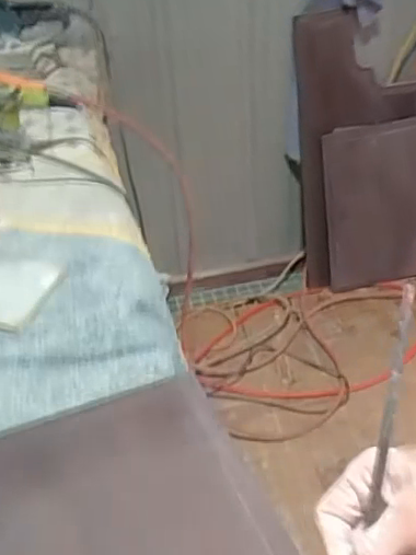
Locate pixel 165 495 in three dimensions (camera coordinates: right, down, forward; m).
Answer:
(-0.034, 0.175, 0.503)

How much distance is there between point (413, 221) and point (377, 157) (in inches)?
11.92

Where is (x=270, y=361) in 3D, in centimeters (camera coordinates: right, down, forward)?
(17.4, 23.4, 174.2)

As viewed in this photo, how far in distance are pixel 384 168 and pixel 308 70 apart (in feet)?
1.32

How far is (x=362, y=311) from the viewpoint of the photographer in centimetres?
189.0

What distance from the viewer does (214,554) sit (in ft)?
1.53

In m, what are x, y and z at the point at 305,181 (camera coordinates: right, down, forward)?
(0.291, -0.284, 1.878)

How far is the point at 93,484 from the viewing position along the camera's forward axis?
0.51m

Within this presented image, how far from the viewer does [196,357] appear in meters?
1.77

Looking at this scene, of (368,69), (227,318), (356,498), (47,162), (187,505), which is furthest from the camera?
(227,318)

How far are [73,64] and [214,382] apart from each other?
88.3cm

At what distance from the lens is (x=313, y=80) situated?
1723mm

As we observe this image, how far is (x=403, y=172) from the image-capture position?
193.6 cm

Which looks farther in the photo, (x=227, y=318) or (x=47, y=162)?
(x=227, y=318)

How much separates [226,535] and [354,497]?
137mm

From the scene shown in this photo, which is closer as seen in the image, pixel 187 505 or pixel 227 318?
pixel 187 505

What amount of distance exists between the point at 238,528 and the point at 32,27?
1284 millimetres

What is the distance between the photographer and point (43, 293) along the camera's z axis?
750 mm

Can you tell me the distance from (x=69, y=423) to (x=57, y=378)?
7.7 centimetres

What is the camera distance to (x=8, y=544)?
46.3 centimetres

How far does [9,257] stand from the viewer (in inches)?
31.56

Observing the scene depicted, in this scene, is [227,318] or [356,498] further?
[227,318]

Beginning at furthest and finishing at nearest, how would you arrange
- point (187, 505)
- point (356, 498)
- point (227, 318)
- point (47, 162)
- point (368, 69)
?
point (227, 318) → point (368, 69) → point (47, 162) → point (187, 505) → point (356, 498)
